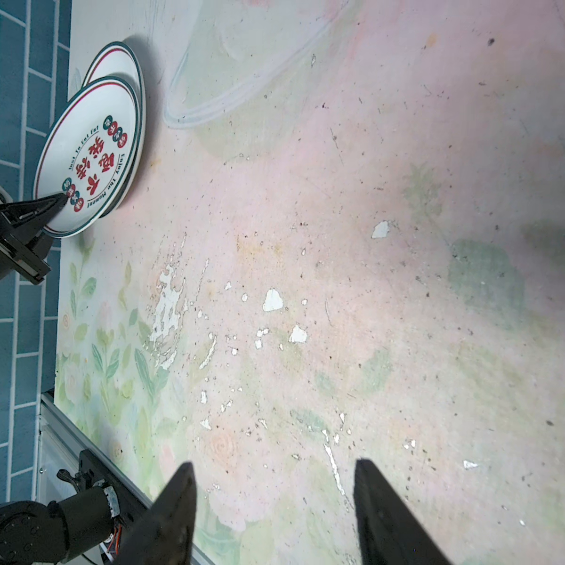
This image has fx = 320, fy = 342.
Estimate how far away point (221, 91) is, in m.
0.307
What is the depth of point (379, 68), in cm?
21.0
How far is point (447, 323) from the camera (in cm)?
18.4
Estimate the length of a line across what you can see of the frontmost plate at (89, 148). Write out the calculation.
Actual size: about 20.3 cm
Edges: (60, 237), (113, 77)
Size in pixels = sqrt((113 - 60)^2 + (237 - 77)^2) = 169 px
